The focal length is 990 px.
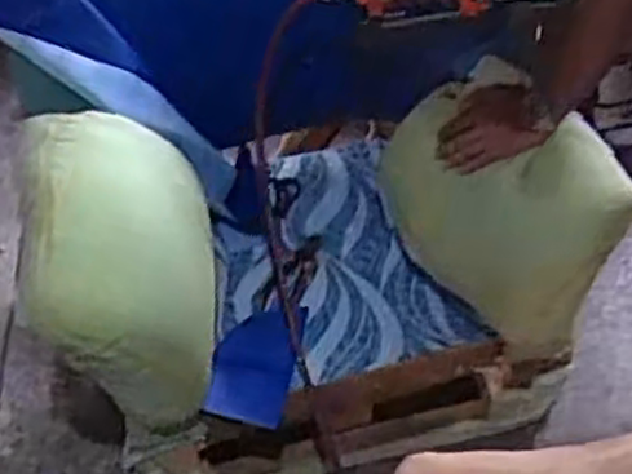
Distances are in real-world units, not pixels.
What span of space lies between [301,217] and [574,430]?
0.587 m

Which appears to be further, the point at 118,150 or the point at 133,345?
the point at 118,150

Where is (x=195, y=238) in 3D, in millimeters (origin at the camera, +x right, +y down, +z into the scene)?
(-187, 2, 1537)

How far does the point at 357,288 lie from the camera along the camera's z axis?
160.3 cm

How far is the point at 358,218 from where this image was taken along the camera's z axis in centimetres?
170.3

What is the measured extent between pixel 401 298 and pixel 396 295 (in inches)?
0.46

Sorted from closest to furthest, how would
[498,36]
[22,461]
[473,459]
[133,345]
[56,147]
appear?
1. [473,459]
2. [133,345]
3. [56,147]
4. [498,36]
5. [22,461]

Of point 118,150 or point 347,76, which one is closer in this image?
point 118,150

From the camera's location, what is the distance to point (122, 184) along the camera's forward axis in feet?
4.703

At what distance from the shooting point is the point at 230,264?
63.28 inches

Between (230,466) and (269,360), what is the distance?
0.239 m

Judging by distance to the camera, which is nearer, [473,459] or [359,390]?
[473,459]

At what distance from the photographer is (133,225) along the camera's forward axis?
1.421 meters

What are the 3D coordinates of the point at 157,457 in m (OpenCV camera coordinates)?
(-0.242, 0.336, 1.508)

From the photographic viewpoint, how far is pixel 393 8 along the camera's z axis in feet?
4.654

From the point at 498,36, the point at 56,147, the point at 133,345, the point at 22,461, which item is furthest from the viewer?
the point at 22,461

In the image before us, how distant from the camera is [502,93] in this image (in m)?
1.412

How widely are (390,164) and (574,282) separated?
0.346 m

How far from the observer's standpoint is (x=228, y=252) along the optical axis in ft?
5.330

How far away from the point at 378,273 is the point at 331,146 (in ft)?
0.955

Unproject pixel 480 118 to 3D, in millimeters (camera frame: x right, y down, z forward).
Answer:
(229, -166, 1392)

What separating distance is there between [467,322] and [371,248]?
209 mm

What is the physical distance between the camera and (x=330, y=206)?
1.718m
